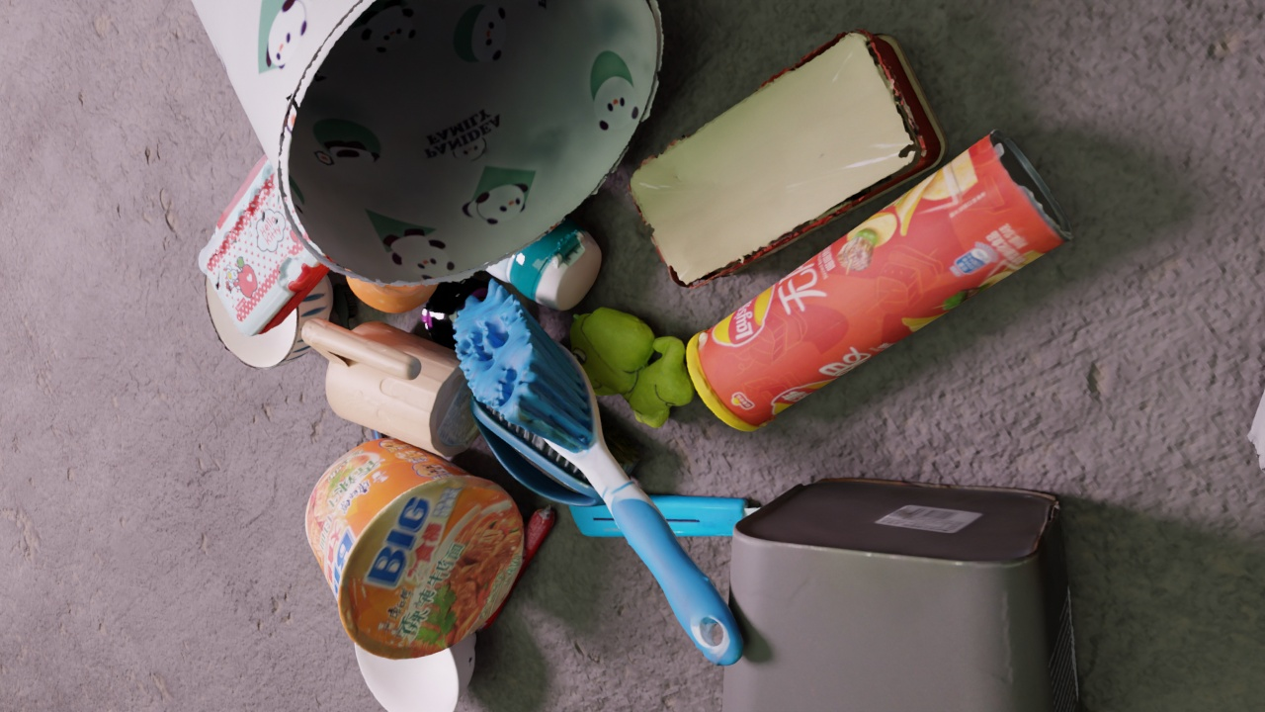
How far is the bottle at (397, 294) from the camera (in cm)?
68.8
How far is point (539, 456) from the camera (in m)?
0.645
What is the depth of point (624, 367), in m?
0.618
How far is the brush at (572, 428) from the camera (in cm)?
54.8
